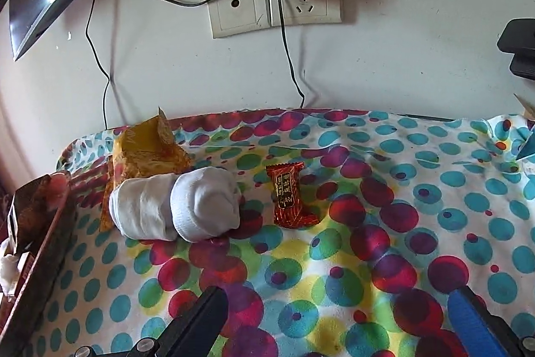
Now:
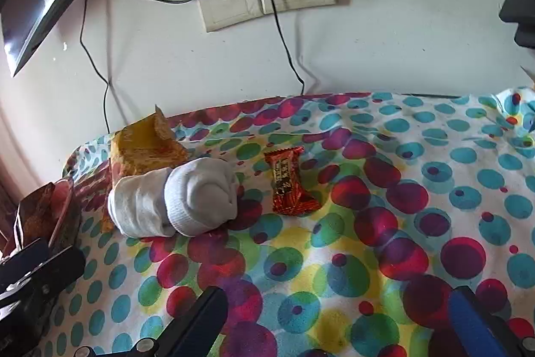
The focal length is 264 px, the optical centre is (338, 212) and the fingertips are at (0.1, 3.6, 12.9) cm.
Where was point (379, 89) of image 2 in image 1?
[376, 108]
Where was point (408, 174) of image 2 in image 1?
[400, 195]
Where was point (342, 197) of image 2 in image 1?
[339, 213]
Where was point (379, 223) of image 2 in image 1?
[373, 240]
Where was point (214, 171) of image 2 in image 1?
[220, 181]
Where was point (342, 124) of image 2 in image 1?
[340, 142]
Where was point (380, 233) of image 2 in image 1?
[374, 249]
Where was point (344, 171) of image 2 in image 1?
[342, 189]
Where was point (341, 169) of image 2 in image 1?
[339, 187]
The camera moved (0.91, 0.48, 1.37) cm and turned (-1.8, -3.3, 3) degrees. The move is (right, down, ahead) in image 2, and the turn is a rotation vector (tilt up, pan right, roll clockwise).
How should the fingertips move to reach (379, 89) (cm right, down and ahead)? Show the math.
Same point in image 1: (376, 108)
Lens distortion: too large to triangulate
Estimated depth ≈ 30.2 cm
Right of the camera ≈ 5.2 cm
Down from the camera ≈ -15.4 cm
From the fingertips = (right, down, depth) - fingertips = (5.2, -15.4, 30.2) - (0.1, 3.6, 12.9) = (5.1, -19.0, 17.3) cm
Between the fingers? no
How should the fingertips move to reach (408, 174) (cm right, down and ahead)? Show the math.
Same point in image 1: (400, 195)
Lens distortion: small
Corrected for the turn = (400, 195) rotated by (1.8, 3.3, -3) degrees = (415, 183)
Parallax in y = 183 - 174 = 9 px, too small to triangulate
Estimated depth ≈ 19.1 cm
Right of the camera = (x - centre x) * depth / focal length = (408 - 338) * 19.1 / 264 = 5.1 cm
Down from the camera = (y - centre y) * depth / focal length = (174 - 212) * 19.1 / 264 = -2.7 cm
From the fingertips = (right, down, depth) - fingertips = (5.1, -2.7, 19.1) - (0.1, 3.6, 12.9) = (5.0, -6.3, 6.2) cm
Between the fingers? no
